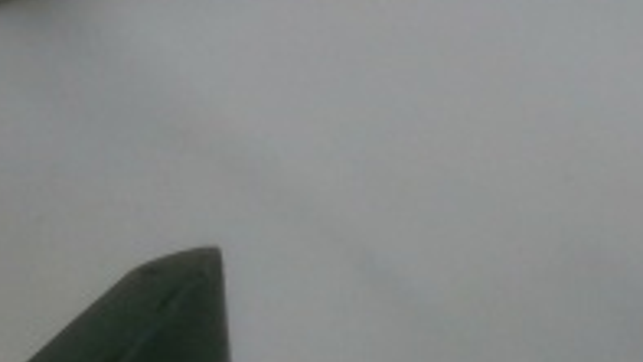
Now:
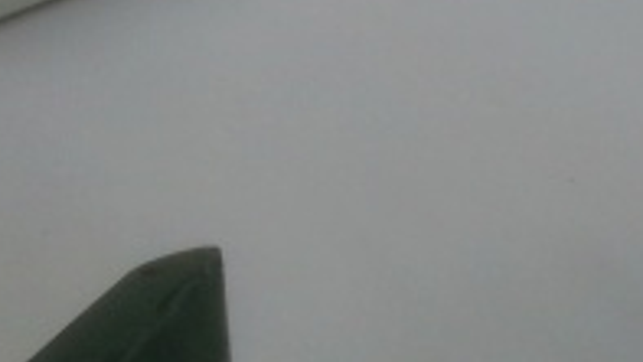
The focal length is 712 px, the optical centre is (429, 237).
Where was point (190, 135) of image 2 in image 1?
[187, 126]
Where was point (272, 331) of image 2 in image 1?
[268, 324]
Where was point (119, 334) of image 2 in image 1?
on the gripper
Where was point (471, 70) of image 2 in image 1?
[469, 67]
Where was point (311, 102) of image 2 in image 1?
[308, 96]
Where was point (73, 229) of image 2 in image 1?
[67, 219]
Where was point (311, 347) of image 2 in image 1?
[307, 341]
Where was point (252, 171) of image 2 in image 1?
[249, 163]
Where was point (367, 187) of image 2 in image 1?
[364, 182]
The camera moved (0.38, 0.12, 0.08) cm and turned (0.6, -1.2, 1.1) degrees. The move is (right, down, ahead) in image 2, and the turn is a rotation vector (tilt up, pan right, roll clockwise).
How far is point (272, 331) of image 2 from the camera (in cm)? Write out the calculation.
Same point in image 1: (268, 324)
Lens distortion: small
Without the rotation = (268, 324) rotated by (-0.6, 1.2, -1.1) degrees = (285, 334)
Disparity in x = 285 - 272 = 13 px
Pixels from centre = 285 - 429 = -144 px
Depth = (focal length * move right - pixels from centre * move ahead) / disparity = (712 * 0.38 - (-144) * 0.08) / 13 = (270.56 - (-11.52)) / 13 = 282.08 / 13 = 21.7 cm
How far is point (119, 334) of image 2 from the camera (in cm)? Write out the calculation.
Same point in image 1: it moves with the camera, so can't triangulate
Depth by eye ~ 7.4 cm
